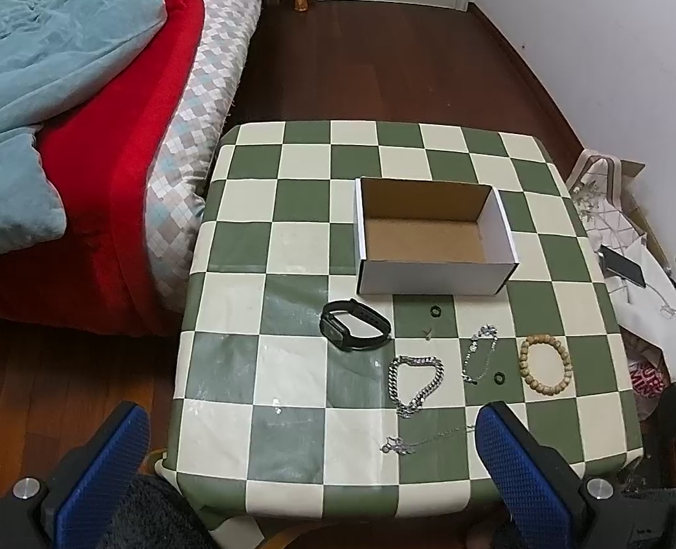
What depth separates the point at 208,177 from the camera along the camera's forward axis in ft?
2.017

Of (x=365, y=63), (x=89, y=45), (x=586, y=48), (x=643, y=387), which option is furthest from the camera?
(x=365, y=63)

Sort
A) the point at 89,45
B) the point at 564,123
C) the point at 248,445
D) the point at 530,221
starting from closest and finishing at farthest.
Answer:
the point at 248,445 → the point at 530,221 → the point at 89,45 → the point at 564,123

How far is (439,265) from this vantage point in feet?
1.372

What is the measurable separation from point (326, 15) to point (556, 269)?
1996 mm

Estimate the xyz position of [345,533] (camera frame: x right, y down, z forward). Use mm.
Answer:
(23, 516, 673)

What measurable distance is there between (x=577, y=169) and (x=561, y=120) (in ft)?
2.088

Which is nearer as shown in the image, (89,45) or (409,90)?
(89,45)

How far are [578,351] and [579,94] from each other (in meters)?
1.244

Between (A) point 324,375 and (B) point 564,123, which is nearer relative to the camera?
(A) point 324,375

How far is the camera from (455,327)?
17.45 inches

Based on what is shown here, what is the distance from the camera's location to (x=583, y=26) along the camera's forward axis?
1.042 m

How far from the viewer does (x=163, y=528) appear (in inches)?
10.71

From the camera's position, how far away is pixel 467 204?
498 mm

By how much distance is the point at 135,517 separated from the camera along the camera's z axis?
0.258 m

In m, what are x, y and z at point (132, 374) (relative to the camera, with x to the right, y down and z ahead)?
(-0.479, 0.233, 0.822)

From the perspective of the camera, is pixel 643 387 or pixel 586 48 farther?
pixel 586 48

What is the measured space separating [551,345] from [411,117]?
3.684 feet

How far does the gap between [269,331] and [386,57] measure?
1588 millimetres

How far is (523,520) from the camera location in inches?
2.99

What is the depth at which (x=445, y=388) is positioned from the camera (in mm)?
405

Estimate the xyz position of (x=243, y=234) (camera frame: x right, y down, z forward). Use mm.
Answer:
(-120, -52, 500)

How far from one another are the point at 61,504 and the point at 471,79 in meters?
1.856
